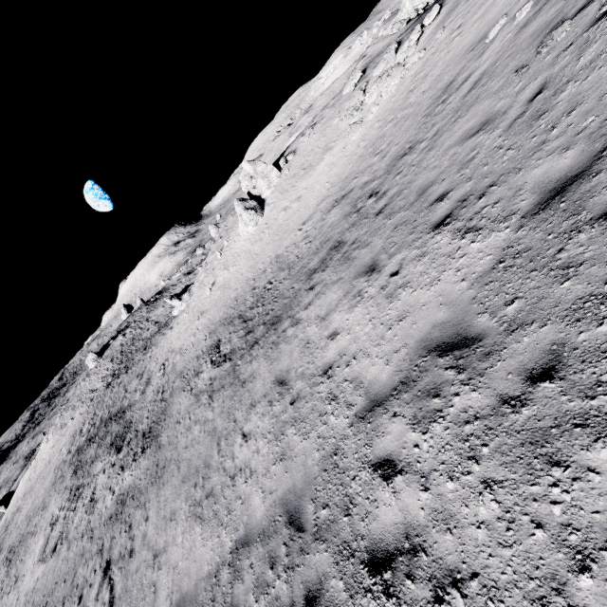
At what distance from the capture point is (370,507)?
13.7ft

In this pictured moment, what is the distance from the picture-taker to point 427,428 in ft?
13.0

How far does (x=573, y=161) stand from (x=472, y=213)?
1.53 m

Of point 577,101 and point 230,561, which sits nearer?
point 577,101

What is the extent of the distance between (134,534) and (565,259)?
16.0 meters

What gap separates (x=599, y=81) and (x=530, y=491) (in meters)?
5.86

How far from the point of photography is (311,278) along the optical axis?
1265 centimetres

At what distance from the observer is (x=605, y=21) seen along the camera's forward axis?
16.7ft

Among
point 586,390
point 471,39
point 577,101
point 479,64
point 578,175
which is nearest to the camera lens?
point 586,390

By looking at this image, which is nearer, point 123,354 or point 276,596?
point 276,596

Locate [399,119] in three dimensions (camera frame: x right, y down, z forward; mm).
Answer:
(4356, -8348, 13734)

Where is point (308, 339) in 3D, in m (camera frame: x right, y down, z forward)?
(0.16, 1.12, 9.52)

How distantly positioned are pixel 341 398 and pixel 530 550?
4019mm

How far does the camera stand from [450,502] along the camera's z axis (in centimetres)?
322

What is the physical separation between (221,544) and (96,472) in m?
21.8

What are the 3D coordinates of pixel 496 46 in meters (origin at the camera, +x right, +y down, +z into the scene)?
(5.74, -7.63, 9.02)

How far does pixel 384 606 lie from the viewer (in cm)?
331

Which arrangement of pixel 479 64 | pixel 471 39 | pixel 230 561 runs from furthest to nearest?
pixel 471 39 → pixel 479 64 → pixel 230 561

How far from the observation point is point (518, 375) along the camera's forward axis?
324 centimetres

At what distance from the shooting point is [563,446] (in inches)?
101

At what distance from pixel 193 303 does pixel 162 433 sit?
1526cm

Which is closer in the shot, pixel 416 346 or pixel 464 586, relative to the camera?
pixel 464 586

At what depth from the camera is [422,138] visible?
10438mm
